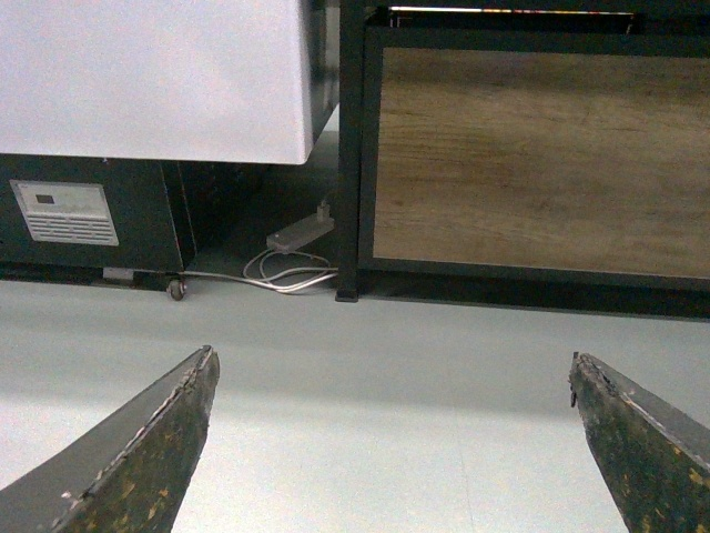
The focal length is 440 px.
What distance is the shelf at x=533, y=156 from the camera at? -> 0.815 metres
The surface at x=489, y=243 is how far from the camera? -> 0.912 metres
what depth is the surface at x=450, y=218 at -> 0.889 metres
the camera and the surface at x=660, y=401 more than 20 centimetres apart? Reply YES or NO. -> NO
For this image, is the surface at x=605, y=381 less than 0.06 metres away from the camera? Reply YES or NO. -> NO
